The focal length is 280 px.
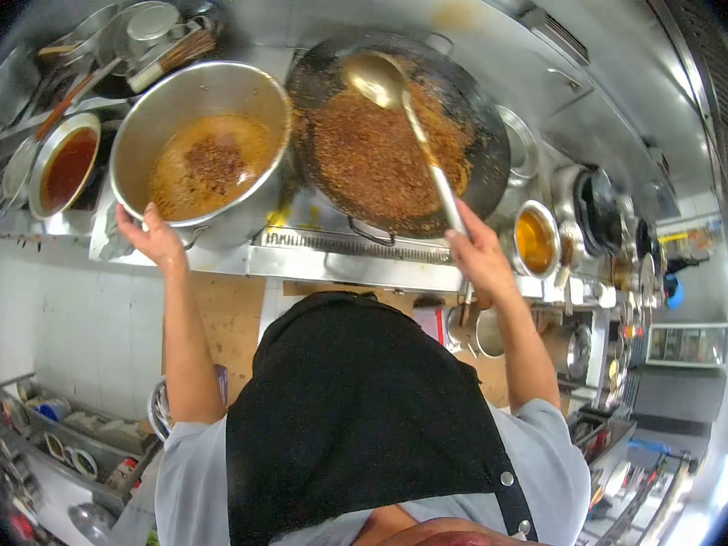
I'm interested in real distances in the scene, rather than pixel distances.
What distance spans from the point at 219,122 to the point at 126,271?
4.099ft

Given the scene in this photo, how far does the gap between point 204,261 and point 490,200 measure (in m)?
0.79

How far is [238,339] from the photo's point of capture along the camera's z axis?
152.9 centimetres

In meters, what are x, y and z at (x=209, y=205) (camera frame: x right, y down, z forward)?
(-0.342, -0.150, 0.542)

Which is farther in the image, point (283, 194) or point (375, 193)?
point (283, 194)

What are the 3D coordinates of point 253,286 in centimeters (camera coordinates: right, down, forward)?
(-73.3, 8.9, 176.0)

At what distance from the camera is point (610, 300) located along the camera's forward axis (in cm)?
118.4

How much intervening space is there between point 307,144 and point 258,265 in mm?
344

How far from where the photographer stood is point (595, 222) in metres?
1.15

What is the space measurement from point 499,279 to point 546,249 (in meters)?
0.80

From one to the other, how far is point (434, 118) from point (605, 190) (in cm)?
131.9

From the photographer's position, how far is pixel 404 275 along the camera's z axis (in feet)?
2.77

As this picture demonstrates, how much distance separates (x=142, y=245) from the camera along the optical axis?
13.62 inches

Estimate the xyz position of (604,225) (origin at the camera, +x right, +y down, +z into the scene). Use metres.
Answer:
(1.420, -0.283, 1.178)

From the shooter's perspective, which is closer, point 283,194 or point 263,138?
point 263,138

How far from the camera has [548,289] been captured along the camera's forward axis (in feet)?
3.31

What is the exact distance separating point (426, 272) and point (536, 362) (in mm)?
512

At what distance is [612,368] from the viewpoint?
1229 millimetres

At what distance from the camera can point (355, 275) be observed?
79.6 cm

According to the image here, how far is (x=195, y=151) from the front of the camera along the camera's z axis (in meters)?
0.55
